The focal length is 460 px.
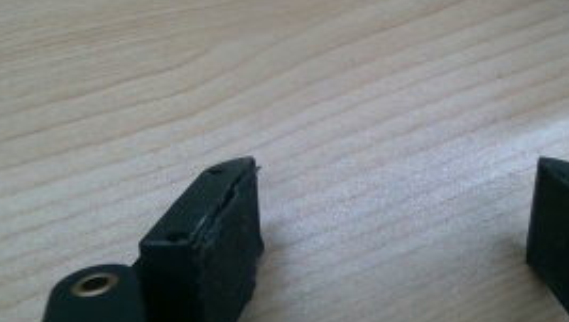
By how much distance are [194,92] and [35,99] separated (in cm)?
4.5

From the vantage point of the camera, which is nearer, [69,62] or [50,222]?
[50,222]

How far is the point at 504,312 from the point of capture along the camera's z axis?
0.305 ft

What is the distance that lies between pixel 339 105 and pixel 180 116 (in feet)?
0.142

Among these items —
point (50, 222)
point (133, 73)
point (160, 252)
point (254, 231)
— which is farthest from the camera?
point (133, 73)

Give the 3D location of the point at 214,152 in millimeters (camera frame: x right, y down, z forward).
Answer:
(-18, -2, 122)

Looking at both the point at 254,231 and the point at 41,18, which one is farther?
the point at 41,18

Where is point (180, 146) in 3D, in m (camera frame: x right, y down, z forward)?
(-0.027, -0.004, 0.125)

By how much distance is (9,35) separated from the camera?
153mm

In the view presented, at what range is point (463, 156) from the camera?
0.370 feet

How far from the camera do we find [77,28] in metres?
0.152

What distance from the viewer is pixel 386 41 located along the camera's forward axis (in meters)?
0.135

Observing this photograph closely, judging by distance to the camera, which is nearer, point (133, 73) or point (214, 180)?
point (214, 180)

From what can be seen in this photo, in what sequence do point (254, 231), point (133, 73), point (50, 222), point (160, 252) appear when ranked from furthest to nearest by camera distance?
point (133, 73)
point (50, 222)
point (254, 231)
point (160, 252)

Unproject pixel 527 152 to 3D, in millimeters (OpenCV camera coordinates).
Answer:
(62, -2, 111)

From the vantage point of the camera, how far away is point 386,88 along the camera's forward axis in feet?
0.414

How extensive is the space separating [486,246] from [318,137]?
0.050 m

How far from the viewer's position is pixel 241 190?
0.084 m

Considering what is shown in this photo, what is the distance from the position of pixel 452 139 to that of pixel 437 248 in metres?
0.030

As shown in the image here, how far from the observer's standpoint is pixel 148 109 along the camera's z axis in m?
0.132

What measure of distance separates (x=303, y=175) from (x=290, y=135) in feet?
0.042

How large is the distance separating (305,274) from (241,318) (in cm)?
1.6

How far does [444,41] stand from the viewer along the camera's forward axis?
0.133 metres
